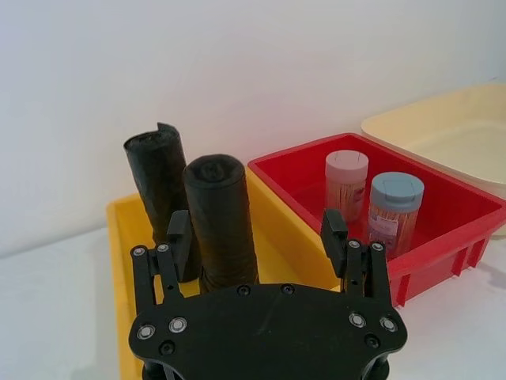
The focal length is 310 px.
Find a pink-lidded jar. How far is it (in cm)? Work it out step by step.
Location: (347, 186)
Endpoints: (326, 184), (364, 189)
Span in pixels = sqrt((364 - 326)^2 + (189 - 184)^2) = 38 px
Real span ≈ 4.8 cm
Depth = focal length * real span / span in pixels = 310 * 4.8 / 38 = 39.2 cm
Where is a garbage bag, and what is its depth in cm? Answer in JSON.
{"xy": [220, 214], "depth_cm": 21.9}
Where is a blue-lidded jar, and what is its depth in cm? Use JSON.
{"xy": [395, 209], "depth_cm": 32.0}
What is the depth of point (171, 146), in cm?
28.9
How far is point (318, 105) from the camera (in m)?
0.50
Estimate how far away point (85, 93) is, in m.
0.36
